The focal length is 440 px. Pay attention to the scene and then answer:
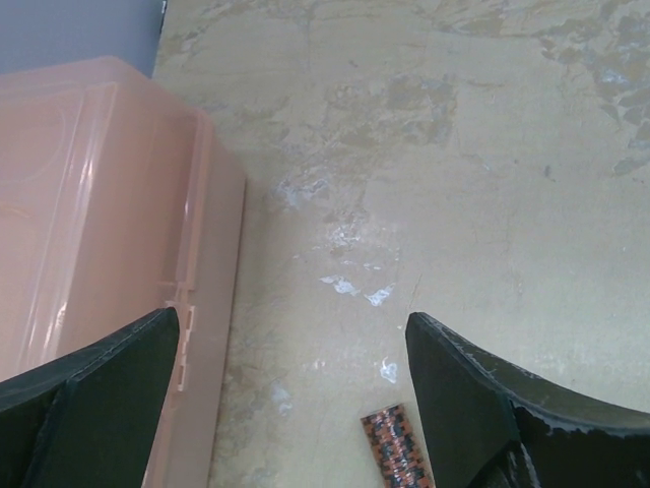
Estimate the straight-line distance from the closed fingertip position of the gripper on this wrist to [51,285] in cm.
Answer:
20.1

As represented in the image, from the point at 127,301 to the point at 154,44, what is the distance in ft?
1.52

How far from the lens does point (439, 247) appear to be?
0.42m

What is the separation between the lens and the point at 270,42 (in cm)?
54.6

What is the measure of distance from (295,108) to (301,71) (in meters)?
0.05

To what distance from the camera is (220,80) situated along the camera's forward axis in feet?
1.81

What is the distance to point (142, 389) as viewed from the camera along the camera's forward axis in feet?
0.37

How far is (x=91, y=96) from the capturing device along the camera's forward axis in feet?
0.99

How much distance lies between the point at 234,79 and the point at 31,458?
21.25 inches

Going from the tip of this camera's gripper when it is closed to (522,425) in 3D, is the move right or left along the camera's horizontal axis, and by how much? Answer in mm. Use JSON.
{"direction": "right", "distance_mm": 42}

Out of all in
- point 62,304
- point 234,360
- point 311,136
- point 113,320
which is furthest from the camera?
point 311,136

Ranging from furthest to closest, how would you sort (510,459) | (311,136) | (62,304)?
(311,136), (62,304), (510,459)

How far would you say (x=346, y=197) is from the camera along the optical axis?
1.507 feet

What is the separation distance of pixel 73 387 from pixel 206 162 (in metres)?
0.33

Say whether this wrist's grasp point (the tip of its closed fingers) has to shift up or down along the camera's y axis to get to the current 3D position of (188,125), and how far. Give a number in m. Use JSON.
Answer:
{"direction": "up", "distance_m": 0.127}

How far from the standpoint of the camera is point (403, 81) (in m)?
0.48

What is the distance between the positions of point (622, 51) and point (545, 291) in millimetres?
243

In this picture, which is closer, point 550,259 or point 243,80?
point 550,259

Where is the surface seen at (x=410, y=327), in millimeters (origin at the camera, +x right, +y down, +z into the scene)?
(27, 27, 140)

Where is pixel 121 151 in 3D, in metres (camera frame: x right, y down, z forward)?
(-0.145, -0.065, 0.307)

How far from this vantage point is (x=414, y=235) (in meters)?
0.43

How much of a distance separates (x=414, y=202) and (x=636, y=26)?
0.867ft

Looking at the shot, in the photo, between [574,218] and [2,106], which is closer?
[2,106]

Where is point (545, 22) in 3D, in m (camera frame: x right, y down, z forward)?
(0.224, -0.224, 0.448)

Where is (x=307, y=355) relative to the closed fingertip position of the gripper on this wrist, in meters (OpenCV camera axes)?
(-0.006, 0.083, 0.279)

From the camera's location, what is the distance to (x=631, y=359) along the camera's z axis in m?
0.35
